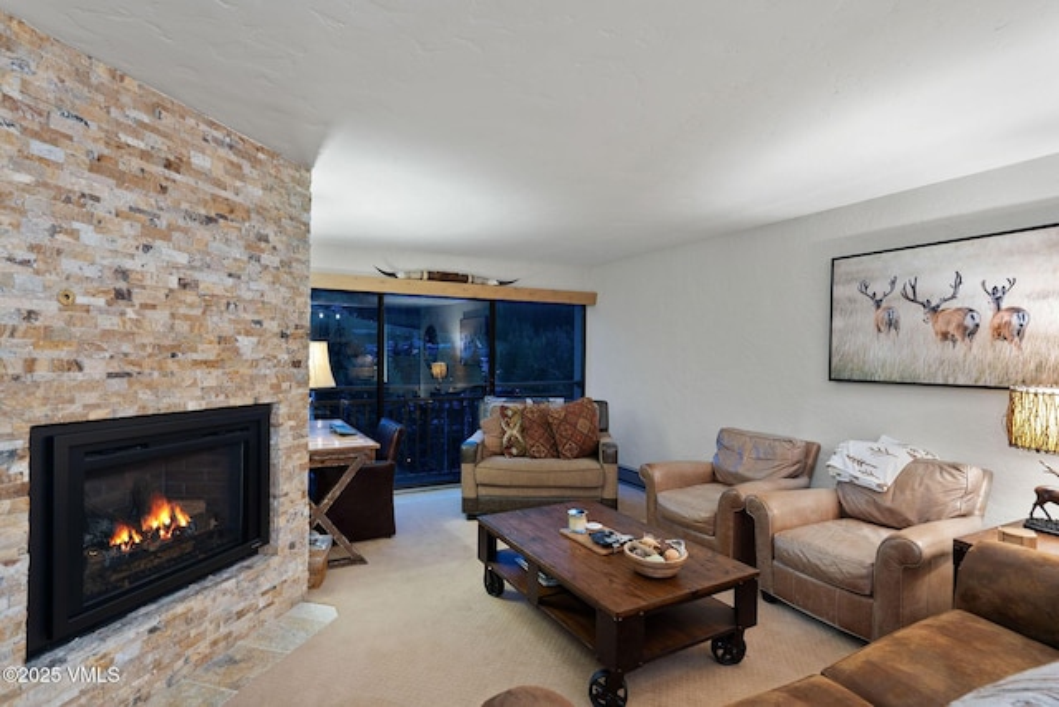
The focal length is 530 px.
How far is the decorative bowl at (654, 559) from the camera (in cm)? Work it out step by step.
Edges: (623, 555), (688, 555)
Real span ≈ 28.1 cm
Span in the image = 688 − 623 = 65 px
Distance = focal length × real span ÷ span in the image = 530 × 28.1 ÷ 65 = 229.1 cm
